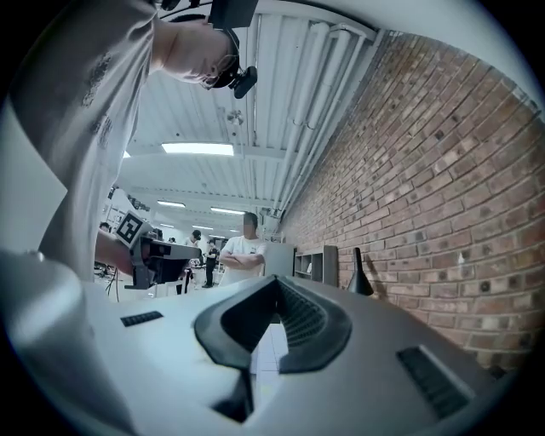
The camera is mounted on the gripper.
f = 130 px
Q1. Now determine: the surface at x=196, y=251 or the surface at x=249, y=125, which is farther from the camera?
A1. The surface at x=249, y=125

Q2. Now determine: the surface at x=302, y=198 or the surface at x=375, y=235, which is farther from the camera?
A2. The surface at x=302, y=198

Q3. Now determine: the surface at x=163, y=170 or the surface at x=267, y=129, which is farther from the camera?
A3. The surface at x=163, y=170

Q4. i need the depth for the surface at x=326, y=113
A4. Approximately 102 centimeters

